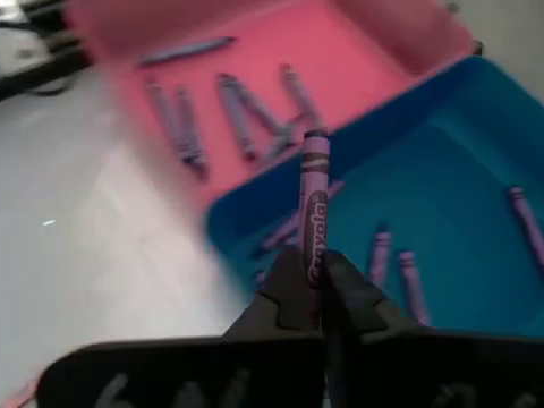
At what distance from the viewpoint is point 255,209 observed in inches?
9.06

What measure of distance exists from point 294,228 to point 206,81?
0.15m

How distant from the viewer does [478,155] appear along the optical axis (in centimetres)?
31.0

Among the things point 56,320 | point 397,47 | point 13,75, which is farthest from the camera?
point 397,47

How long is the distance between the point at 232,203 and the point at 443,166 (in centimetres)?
19.4

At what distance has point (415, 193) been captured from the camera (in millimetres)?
289

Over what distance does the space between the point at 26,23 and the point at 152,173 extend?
0.538 ft

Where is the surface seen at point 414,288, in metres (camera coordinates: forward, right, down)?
(0.247, 0.096, 0.057)

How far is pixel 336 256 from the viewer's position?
3.85 inches

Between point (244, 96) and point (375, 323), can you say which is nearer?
point (375, 323)

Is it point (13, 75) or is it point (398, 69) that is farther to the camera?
point (398, 69)

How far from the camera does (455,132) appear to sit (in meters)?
0.32

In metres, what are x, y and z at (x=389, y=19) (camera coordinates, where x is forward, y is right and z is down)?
(0.342, 0.110, -0.173)

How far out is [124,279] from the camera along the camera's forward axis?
238mm

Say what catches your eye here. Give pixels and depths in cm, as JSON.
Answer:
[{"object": "single crayon", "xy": [314, 210], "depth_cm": 10.4}, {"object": "pink tray", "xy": [365, 57], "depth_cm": 35.3}]

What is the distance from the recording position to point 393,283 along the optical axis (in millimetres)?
255

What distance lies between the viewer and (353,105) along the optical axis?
0.32m

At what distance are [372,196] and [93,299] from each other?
208 millimetres
